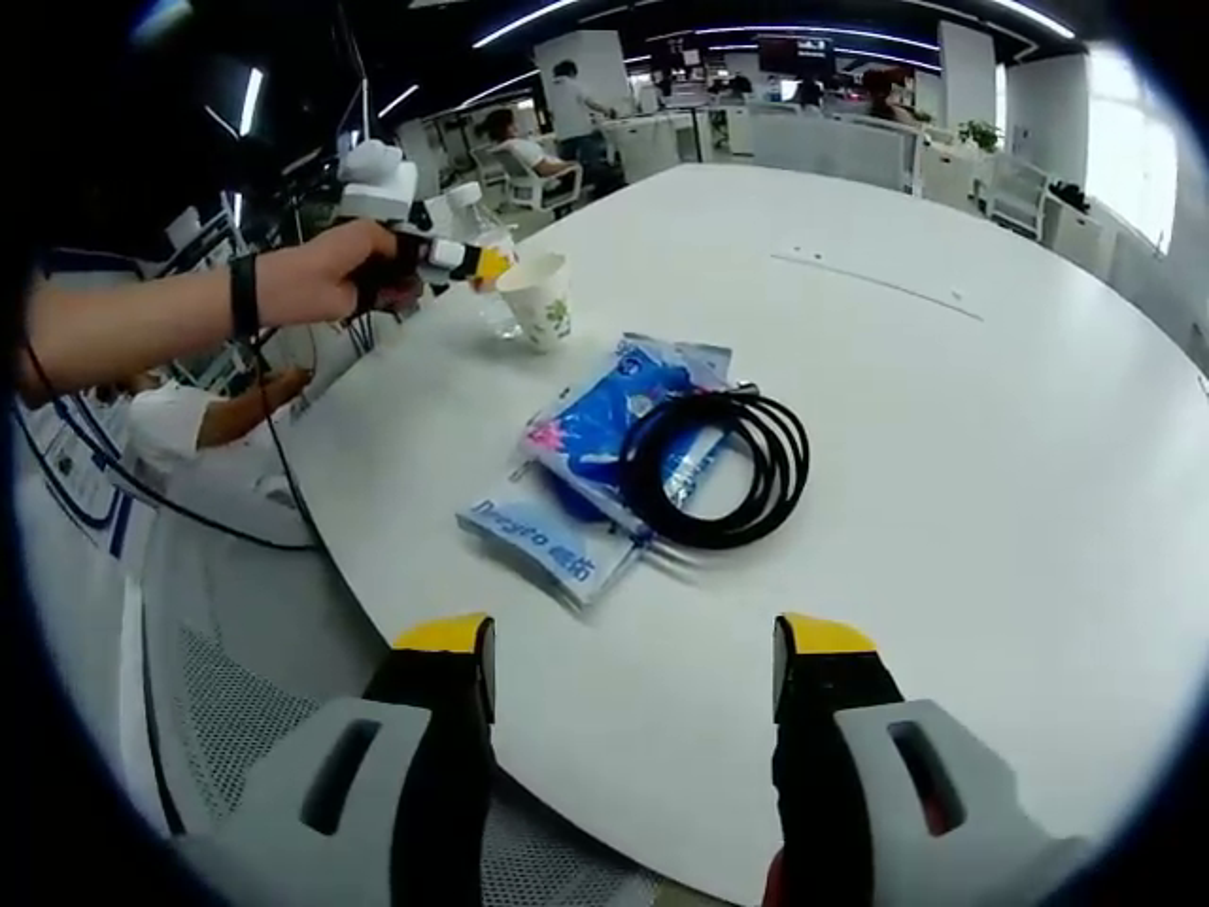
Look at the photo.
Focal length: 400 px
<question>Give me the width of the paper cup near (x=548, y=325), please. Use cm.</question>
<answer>5.4</answer>
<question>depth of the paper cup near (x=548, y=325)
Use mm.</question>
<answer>353</answer>
